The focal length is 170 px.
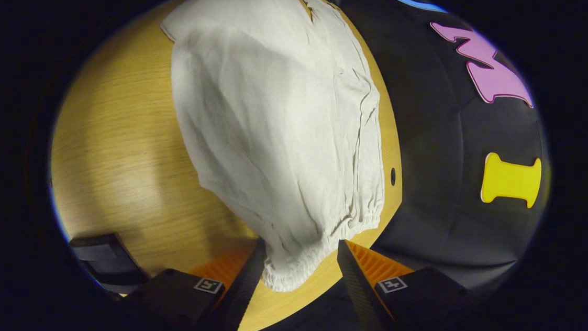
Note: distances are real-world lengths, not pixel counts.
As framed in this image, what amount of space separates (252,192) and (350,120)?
0.642ft

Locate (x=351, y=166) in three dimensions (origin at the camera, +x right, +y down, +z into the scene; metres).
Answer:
(0.081, 0.001, 0.228)

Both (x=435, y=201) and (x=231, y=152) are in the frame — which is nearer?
(x=231, y=152)

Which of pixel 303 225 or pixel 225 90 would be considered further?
pixel 303 225

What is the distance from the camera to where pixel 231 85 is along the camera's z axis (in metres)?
0.112

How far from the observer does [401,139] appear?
50.5cm

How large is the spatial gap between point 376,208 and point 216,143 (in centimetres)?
27.6

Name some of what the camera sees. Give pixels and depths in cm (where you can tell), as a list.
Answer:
- puckered gathered waistband (323, 240)
- tabletop (114, 151)
- trousers (277, 135): 13.8 cm

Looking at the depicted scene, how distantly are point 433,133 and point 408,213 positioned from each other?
367 millimetres

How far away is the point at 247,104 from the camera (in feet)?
0.400

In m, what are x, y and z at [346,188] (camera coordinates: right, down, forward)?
(0.071, 0.035, 0.214)

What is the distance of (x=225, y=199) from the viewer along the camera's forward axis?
11.5 cm

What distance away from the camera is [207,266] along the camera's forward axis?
0.078 metres

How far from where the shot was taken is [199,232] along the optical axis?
9.9 cm

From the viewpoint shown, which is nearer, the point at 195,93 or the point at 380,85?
the point at 195,93

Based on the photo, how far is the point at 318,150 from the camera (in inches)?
6.97

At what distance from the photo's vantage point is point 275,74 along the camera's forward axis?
137 millimetres

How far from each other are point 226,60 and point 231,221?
0.148 m
